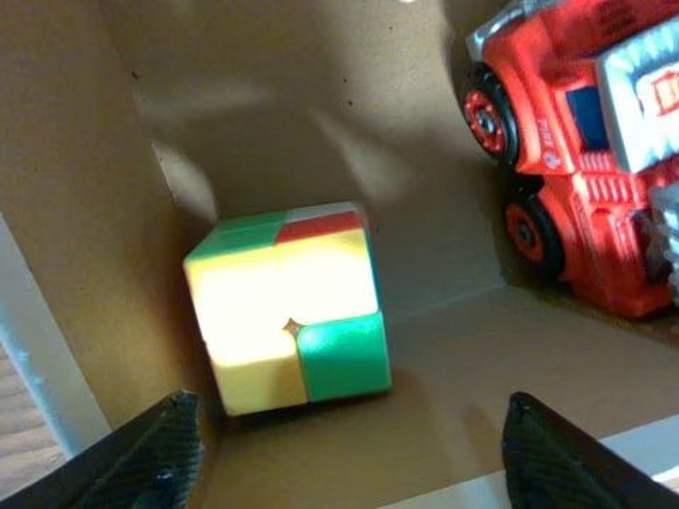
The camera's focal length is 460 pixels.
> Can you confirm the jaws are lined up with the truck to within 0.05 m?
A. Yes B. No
B.
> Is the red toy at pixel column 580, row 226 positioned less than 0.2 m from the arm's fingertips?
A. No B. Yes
B.
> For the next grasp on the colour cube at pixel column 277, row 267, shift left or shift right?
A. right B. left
B.
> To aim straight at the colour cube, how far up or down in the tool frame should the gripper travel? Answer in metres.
Up: 0.015 m.
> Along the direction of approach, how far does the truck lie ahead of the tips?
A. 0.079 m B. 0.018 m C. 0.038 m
C.
